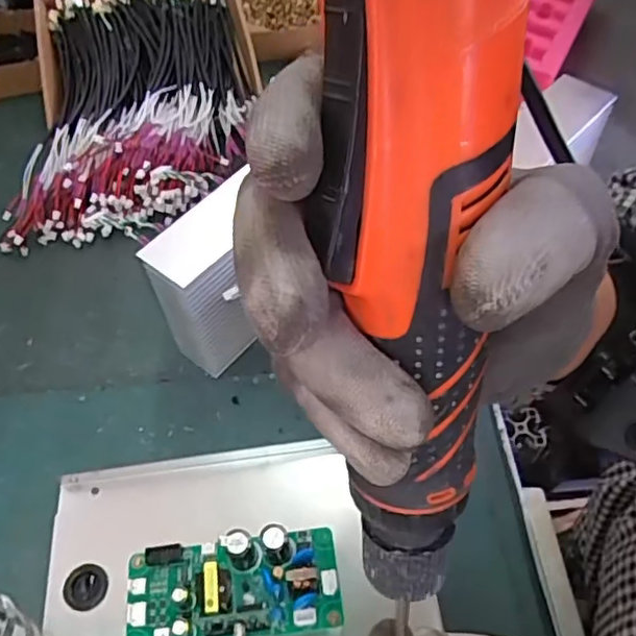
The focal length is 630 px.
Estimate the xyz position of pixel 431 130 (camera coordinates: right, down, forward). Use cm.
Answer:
(2.3, -3.8, 13.0)

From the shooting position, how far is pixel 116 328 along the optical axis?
2.218 feet

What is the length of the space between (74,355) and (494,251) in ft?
1.981

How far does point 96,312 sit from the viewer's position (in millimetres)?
688

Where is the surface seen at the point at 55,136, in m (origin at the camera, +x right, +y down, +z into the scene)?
(-0.316, -0.219, 0.767)

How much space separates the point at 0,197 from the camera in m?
0.790

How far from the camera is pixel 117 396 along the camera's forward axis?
2.061ft

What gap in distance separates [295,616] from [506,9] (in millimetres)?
316

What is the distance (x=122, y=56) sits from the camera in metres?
0.835

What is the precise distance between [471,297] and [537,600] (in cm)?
44.1

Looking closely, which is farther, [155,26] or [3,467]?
[155,26]

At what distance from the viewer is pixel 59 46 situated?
0.864 meters

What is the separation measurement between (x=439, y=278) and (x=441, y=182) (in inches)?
0.91

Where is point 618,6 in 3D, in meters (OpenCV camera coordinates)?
(0.486, -0.503, 1.035)

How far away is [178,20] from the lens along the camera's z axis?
87.2cm

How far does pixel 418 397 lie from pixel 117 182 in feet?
2.148

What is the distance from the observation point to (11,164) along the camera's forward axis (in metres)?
0.829

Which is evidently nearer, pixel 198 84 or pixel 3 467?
pixel 3 467

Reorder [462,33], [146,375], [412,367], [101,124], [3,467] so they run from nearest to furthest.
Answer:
[462,33], [412,367], [3,467], [146,375], [101,124]

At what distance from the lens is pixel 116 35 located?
853 millimetres

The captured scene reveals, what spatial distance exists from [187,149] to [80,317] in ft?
0.757

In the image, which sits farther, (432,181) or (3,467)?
(3,467)

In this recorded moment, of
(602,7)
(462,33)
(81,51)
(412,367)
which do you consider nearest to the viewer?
(462,33)
